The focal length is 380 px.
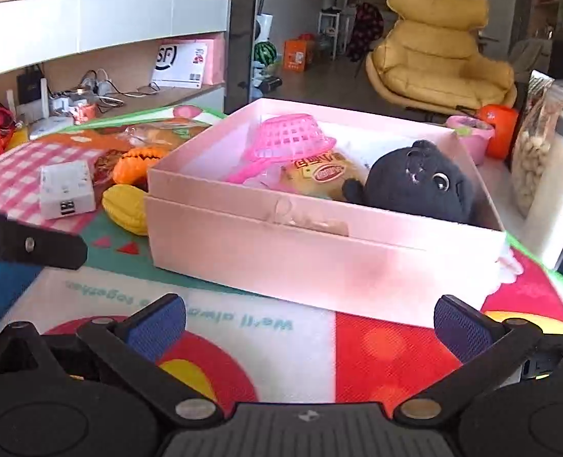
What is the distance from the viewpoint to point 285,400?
160mm

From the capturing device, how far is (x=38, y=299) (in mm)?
198

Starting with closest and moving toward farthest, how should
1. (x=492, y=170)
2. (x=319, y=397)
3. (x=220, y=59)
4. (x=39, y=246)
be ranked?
(x=39, y=246), (x=319, y=397), (x=492, y=170), (x=220, y=59)

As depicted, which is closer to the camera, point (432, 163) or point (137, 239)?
point (432, 163)

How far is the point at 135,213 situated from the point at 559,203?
1.495ft

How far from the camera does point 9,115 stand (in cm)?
92.7

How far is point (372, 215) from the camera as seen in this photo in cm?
17.6

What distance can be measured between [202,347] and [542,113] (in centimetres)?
75.5

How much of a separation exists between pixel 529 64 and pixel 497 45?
1167 millimetres

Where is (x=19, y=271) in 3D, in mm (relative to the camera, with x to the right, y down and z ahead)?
(-179, 32, 215)

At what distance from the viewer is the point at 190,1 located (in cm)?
150.2

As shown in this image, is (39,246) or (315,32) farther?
(315,32)

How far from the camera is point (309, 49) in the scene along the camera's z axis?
3.979 meters

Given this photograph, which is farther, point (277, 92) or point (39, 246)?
point (277, 92)

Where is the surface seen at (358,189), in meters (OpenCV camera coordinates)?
(0.045, -0.023, 0.220)

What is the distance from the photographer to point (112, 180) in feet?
0.993

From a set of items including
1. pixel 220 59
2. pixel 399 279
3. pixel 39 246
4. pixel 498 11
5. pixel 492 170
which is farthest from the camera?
pixel 498 11

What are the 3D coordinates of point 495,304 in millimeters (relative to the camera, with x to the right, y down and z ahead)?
(136, 51, 215)

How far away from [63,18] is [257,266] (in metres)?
1.159

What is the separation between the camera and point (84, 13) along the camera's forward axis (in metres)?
0.972

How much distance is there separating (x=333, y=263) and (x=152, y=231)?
0.354 feet

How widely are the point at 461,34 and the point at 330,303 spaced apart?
2.291 metres

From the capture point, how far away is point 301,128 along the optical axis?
0.311m
